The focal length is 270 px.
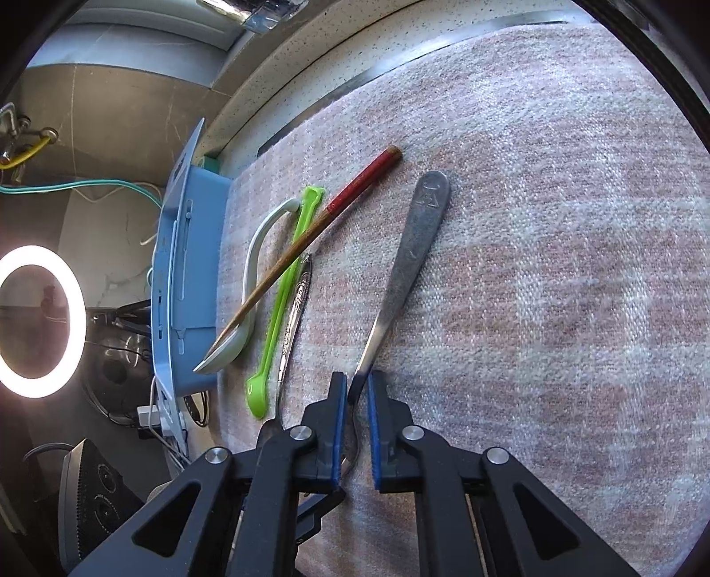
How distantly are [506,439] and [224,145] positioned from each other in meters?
0.524

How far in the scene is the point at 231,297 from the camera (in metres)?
0.222

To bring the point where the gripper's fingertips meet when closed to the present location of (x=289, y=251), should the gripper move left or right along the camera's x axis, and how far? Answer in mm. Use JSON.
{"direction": "left", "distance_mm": 38}

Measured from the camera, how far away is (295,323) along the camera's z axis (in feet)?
0.520

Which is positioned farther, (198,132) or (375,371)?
(198,132)

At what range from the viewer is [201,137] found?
13.81 inches

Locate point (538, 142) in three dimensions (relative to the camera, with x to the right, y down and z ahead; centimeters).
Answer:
(6.7, -6.1, 7.0)

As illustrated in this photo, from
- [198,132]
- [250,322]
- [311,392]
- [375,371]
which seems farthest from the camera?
[198,132]

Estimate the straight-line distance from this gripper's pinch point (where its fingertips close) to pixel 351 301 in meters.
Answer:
0.040

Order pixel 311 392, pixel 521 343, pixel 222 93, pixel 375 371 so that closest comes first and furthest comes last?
1. pixel 521 343
2. pixel 375 371
3. pixel 311 392
4. pixel 222 93

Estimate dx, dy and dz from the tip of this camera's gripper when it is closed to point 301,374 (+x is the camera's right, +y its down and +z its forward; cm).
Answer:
(-3.3, 0.2, 2.7)

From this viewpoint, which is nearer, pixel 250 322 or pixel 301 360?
pixel 301 360

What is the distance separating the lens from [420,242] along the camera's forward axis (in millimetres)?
103

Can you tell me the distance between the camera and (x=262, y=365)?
0.180m

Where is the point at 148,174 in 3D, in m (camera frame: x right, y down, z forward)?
(-0.453, -0.291, 0.416)

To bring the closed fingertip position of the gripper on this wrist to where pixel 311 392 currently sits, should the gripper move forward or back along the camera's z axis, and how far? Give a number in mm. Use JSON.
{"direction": "forward", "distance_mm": 21}

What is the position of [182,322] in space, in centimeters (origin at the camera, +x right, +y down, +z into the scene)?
(-16.8, 1.4, 22.6)

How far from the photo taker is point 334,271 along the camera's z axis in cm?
13.9

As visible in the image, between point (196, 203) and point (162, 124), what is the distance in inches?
9.90

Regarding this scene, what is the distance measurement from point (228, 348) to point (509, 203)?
0.193 meters

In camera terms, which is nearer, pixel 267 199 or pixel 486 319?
pixel 486 319

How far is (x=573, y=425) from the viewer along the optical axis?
62 mm

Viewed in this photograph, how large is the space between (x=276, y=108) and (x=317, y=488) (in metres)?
0.378

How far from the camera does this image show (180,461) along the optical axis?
1.665 ft

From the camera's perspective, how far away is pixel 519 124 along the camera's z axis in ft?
0.242

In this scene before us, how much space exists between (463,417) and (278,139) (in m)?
0.298

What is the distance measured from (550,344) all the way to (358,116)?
0.149 m
